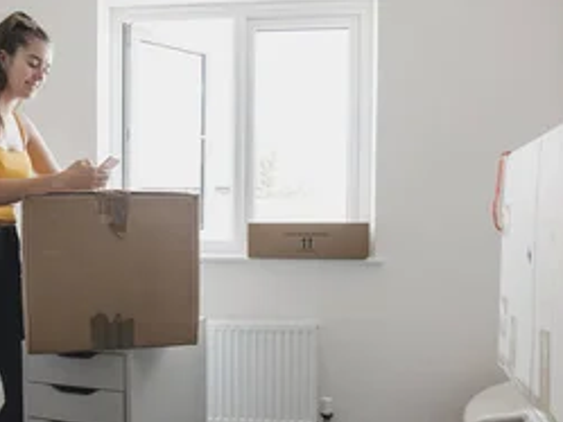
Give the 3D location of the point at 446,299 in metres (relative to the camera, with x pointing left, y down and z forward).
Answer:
(-0.63, 0.35, 2.75)

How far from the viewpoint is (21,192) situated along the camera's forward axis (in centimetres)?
170

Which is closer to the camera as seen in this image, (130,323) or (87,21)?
(130,323)

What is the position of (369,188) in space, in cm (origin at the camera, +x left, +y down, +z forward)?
(-36, -9, 295)

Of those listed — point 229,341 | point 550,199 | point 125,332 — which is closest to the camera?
point 550,199

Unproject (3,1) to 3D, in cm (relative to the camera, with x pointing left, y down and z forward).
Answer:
(120, -90, 278)

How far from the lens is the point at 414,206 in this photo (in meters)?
2.75

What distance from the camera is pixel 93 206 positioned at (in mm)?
1706

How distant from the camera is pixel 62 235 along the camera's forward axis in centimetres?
169

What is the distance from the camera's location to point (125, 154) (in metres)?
2.99

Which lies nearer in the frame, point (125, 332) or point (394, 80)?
point (125, 332)

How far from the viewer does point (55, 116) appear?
2790mm

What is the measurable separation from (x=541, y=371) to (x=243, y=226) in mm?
1993

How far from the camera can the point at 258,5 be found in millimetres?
2971

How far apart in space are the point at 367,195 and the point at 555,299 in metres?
1.96

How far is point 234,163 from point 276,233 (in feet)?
1.46

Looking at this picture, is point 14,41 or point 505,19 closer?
point 14,41

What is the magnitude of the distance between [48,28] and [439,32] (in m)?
1.60

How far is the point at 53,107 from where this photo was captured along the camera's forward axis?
2.79m

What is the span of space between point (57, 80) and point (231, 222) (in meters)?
0.97

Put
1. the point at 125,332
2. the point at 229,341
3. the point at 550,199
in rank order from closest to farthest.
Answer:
the point at 550,199, the point at 125,332, the point at 229,341

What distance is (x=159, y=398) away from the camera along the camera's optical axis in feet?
6.33

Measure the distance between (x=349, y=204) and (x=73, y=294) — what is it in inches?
60.4
